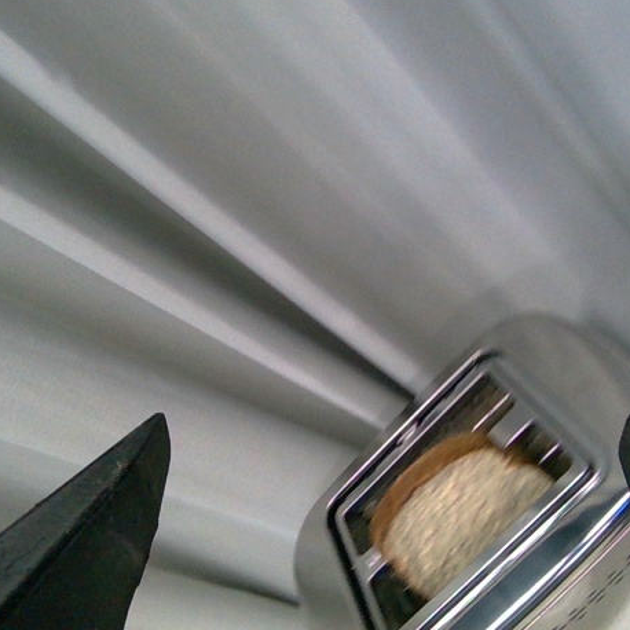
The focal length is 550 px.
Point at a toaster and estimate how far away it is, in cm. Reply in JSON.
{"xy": [516, 520], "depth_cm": 28.6}
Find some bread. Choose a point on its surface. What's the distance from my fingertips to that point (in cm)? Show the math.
Where the fingertips would meet: at (380, 429), depth ~ 10.0 cm
Bread: at (460, 512), depth ~ 30.3 cm
Forward = object depth - fingertip depth = 30.3 - 10.0 = 20.3 cm
Right of the fingertips ~ 6.0 cm
Down from the fingertips ~ 9.2 cm
Distance = sqrt(forward**2 + right**2 + down**2) = sqrt(20.3**2 + 6.0**2 + 9.2**2) = 23.1 cm
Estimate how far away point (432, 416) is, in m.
0.38
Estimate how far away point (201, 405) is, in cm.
40.1
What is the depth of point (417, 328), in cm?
45.3
